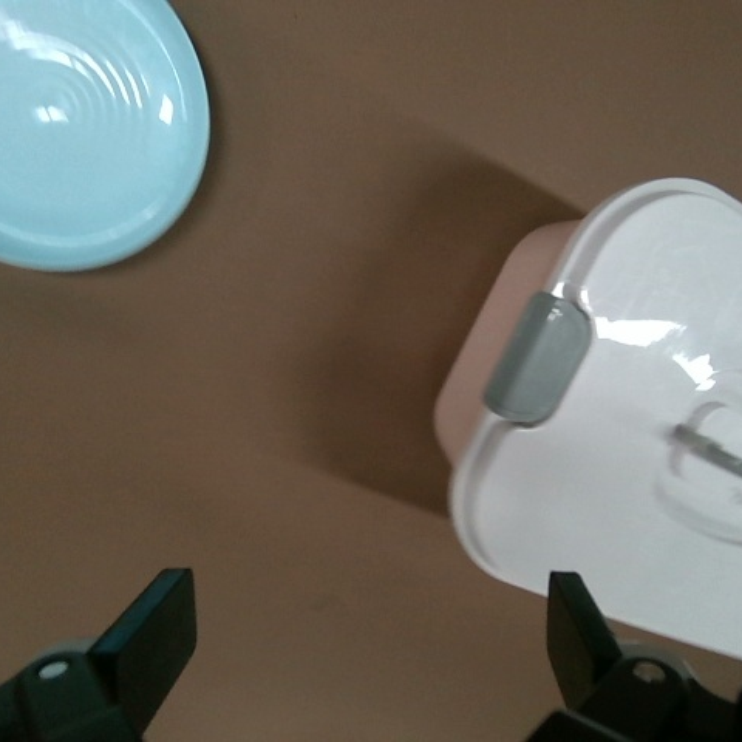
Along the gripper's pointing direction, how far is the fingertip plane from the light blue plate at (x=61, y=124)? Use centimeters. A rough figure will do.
Roughly 21 cm.
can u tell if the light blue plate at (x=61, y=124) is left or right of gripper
Left!
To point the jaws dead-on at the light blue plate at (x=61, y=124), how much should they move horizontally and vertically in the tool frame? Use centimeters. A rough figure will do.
Left by 20 cm, up by 20 cm.
